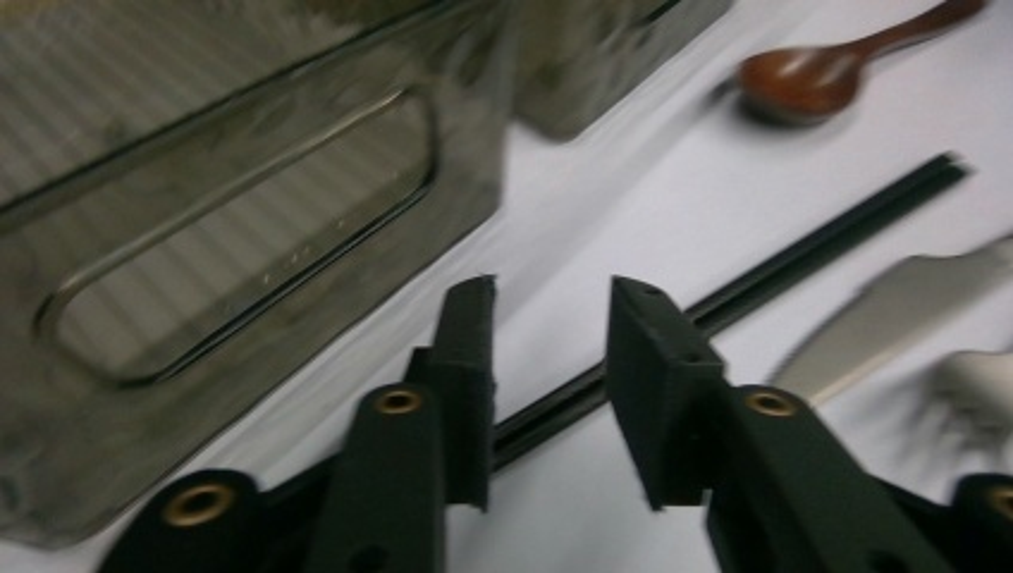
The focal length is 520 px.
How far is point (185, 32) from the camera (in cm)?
23.2
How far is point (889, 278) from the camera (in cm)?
16.6
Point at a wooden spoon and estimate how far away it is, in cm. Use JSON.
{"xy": [799, 82], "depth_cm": 19.8}
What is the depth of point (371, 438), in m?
0.063
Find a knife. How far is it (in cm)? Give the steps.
Location: (925, 287)
Opposite edges: (872, 283), (913, 342)
Size in pixels = sqrt((913 - 872)^2 + (342 - 283)^2) = 72 px
Physical size: about 2.1 cm
Depth = focal length * physical size / size in pixels = 520 * 2.1 / 72 = 15.2 cm
